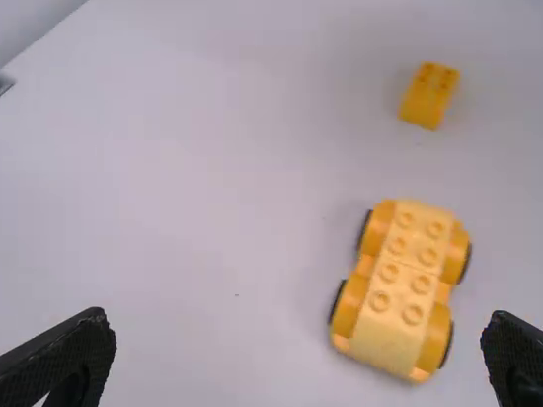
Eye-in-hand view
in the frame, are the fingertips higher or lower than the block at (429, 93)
lower
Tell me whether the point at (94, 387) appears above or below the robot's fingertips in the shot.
below
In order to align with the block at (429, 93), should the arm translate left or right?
right
